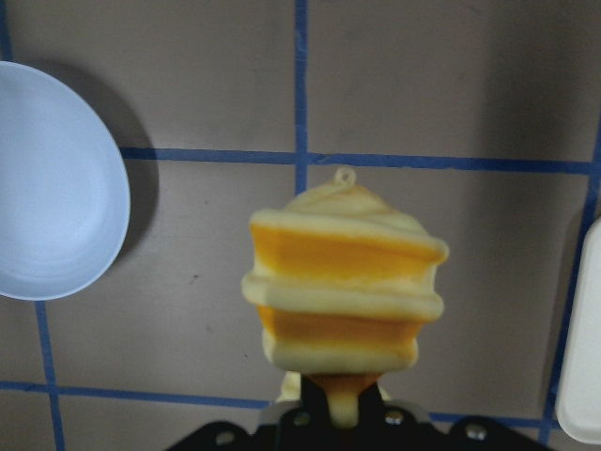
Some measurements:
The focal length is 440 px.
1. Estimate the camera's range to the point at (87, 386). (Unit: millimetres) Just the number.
437
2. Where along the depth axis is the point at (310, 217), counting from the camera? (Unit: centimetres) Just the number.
12.8
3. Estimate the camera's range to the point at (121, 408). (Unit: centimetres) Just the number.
44.0
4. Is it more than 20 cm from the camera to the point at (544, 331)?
Yes
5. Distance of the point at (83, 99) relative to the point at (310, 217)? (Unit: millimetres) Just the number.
317
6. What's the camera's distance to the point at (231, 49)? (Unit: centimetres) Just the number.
34.5
